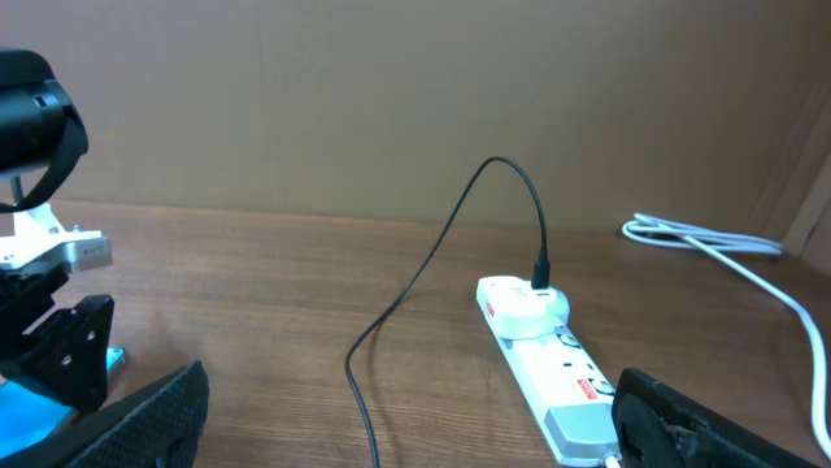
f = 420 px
**Question:** Estimate the straight-line distance from the gripper tips to the phone at pixel (33,416).
(A) 6.0 in
(B) 13.0 in
**Answer:** (B) 13.0 in

